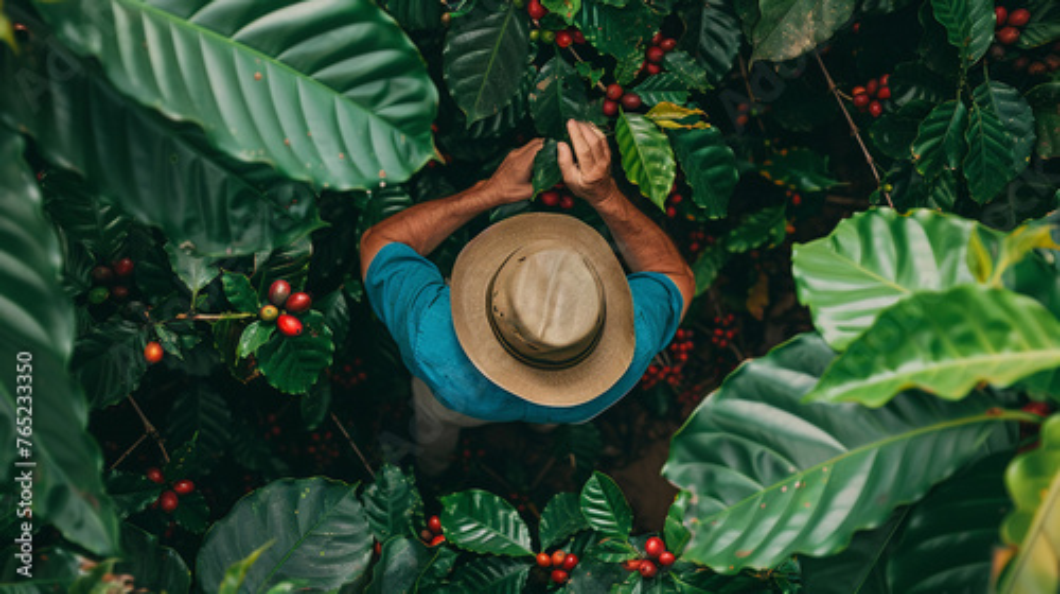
Question: Quick check: width of the straw hat, in centimetres? Return JSON.
Answer: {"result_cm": 31}

Question: Tell me the distance between the camera and the blue shirt. [centimetres] Return JSON.
Answer: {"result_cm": 150}

